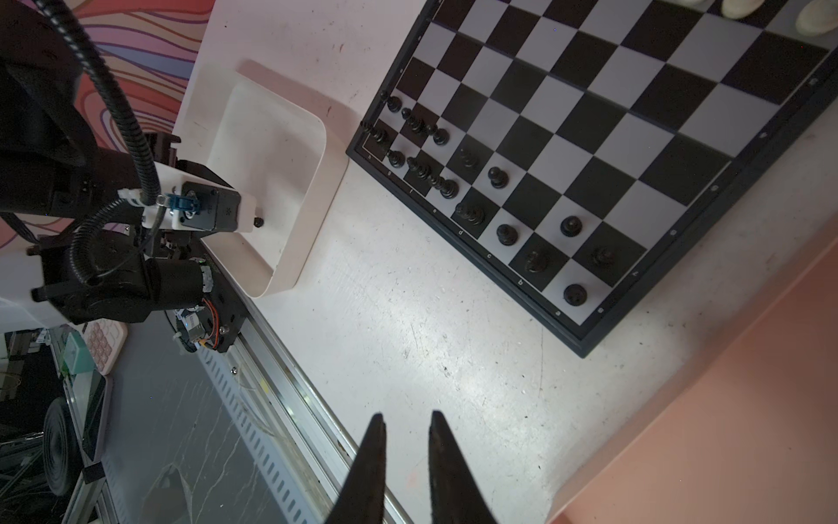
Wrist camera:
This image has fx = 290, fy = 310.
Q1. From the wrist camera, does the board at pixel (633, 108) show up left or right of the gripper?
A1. Right, judging by the image.

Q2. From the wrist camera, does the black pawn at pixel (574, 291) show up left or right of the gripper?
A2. The answer is right.

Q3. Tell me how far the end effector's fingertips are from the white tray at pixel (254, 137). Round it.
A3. I estimate 40cm.

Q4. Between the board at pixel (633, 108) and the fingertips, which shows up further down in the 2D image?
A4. The fingertips are further down in the 2D image.

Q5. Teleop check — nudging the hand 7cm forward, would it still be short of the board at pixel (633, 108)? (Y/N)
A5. Y

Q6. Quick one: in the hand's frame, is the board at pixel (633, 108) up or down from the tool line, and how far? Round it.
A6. 9cm up in the tool frame.

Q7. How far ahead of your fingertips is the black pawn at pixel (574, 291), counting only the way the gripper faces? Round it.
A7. Roughly 9cm.

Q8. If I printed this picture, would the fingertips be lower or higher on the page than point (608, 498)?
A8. The fingertips are higher in the picture.

